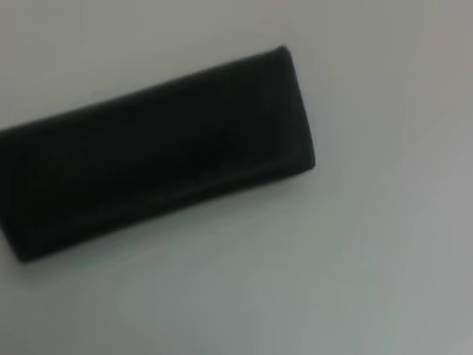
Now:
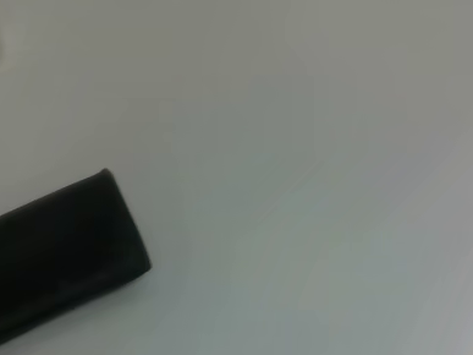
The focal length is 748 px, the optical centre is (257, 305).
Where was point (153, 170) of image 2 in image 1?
[327, 57]
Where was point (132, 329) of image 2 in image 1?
[281, 227]
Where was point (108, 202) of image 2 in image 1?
[279, 87]
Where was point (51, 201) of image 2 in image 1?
[221, 76]
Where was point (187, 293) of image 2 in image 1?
[343, 199]
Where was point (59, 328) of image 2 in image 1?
[208, 212]
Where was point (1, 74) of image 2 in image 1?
out of view
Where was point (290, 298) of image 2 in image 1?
[452, 223]
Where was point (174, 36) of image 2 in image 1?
out of view
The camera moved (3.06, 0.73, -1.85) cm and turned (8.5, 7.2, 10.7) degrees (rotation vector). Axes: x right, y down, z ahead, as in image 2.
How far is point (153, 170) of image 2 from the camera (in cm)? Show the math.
Match in image 1: (327, 57)
Lens distortion: small
Without the rotation = (327, 57) rotated by (-8.5, -7.2, -10.7) degrees = (197, 175)
Disparity in x = 197 - 153 = 44 px
Pixels from centre = 197 - 257 = -60 px
Depth = (focal length * move right - pixels from centre * move ahead) / disparity = (748 * 3.06 - (-60) * (-1.85)) / 44 = (2288.88 - 111) / 44 = 2177.88 / 44 = 49.5 cm
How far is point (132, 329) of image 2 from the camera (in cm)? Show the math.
Match in image 1: (281, 227)
Lens distortion: small
Without the rotation = (281, 227) rotated by (-8.5, -7.2, -10.7) degrees = (183, 343)
Disparity in x = 183 - 132 = 51 px
Pixels from centre = 183 - 257 = -74 px
Depth = (focal length * move right - pixels from centre * move ahead) / disparity = (748 * 3.06 - (-74) * (-1.85)) / 51 = (2288.88 - 136.9) / 51 = 2151.98 / 51 = 42.2 cm
